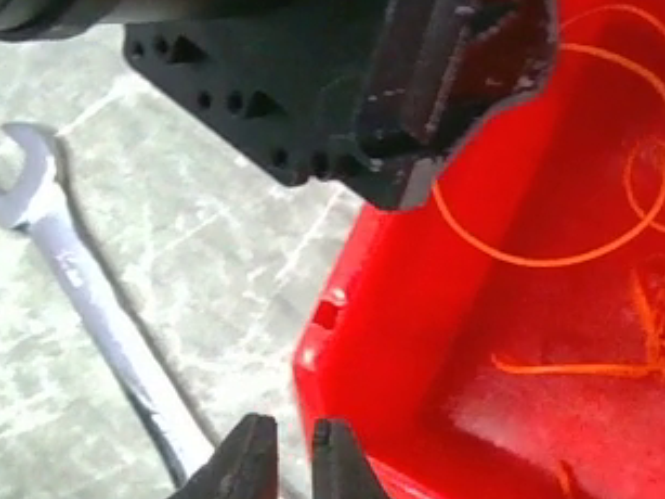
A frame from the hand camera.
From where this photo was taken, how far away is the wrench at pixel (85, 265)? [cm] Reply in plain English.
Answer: It's 37.4 centimeters away.
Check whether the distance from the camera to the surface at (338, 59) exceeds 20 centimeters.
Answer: no
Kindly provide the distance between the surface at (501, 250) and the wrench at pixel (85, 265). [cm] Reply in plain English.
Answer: Looks like 16.9 centimeters.
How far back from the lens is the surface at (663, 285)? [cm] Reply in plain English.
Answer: Depth: 28.0 centimeters.
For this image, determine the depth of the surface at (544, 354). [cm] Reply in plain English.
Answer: Around 29.3 centimeters.
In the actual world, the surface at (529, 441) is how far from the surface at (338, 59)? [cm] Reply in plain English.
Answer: It comes to 18.7 centimeters.
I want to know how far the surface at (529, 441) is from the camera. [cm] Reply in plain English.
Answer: I'd say 29.2 centimeters.
